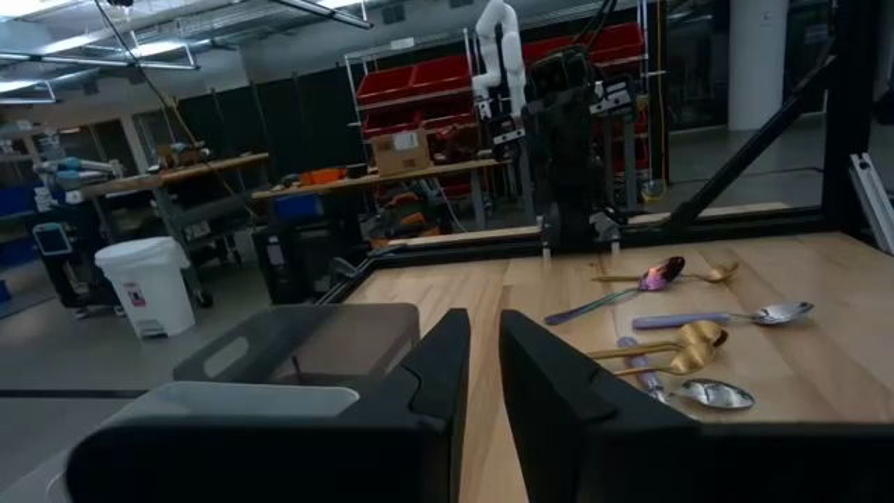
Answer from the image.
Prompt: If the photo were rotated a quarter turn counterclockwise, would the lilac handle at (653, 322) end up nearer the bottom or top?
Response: top

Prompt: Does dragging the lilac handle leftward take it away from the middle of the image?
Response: no

